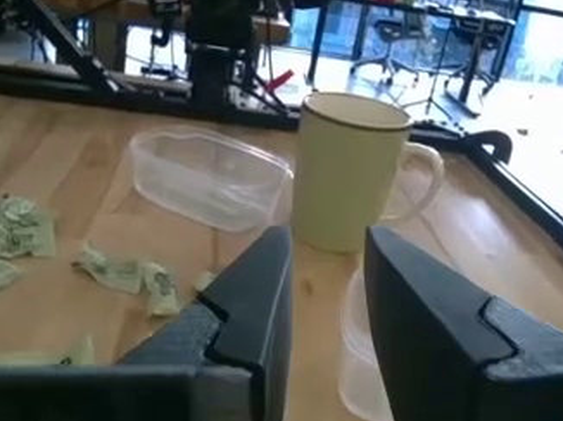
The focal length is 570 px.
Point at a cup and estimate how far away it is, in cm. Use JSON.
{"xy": [356, 147], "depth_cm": 43.9}
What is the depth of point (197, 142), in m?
0.569
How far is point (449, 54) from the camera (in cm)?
460.9
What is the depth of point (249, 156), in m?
0.551
